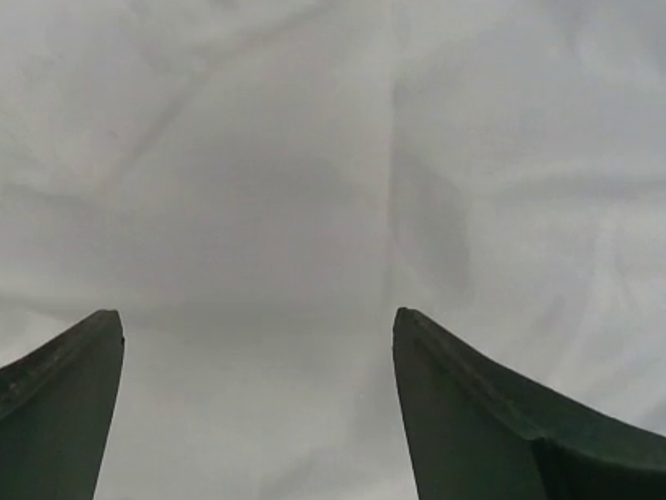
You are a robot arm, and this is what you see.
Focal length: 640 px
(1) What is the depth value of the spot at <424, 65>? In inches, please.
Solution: 10.4 in.
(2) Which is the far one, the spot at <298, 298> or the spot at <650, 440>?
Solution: The spot at <298, 298>.
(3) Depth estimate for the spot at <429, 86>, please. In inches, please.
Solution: 10.5 in.
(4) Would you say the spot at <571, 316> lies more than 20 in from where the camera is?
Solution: No.
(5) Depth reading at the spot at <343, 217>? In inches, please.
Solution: 10.8 in.
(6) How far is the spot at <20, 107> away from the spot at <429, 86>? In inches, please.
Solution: 6.8 in.
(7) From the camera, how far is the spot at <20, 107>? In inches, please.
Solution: 10.2 in.
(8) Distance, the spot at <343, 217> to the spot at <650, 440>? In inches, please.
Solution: 7.9 in.
